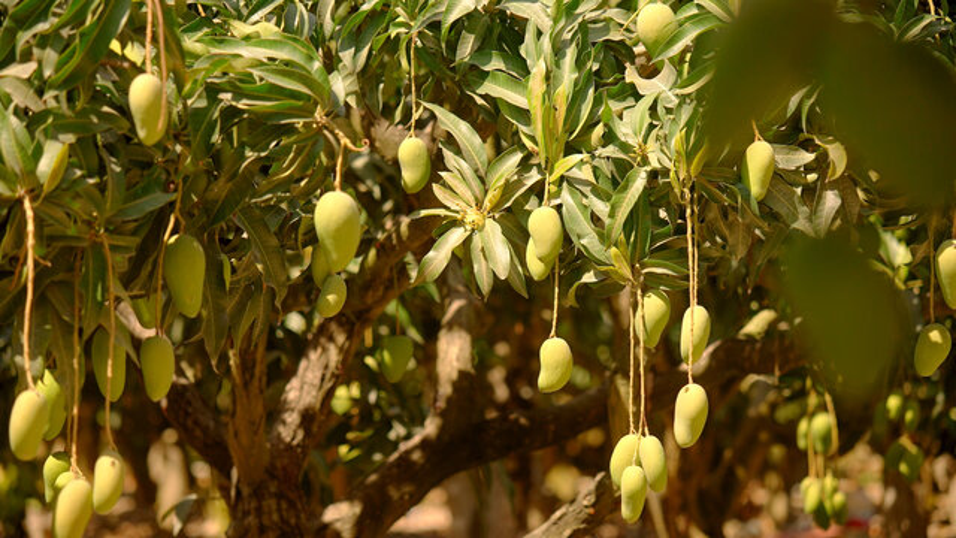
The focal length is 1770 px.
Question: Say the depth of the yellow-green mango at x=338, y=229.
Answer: Around 249.5 centimetres.

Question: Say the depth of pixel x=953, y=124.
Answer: Around 134.1 centimetres.

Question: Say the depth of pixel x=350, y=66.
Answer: Around 302.3 centimetres.

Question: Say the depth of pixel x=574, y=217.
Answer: Around 279.0 centimetres.

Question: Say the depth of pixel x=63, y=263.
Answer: Around 255.9 centimetres.

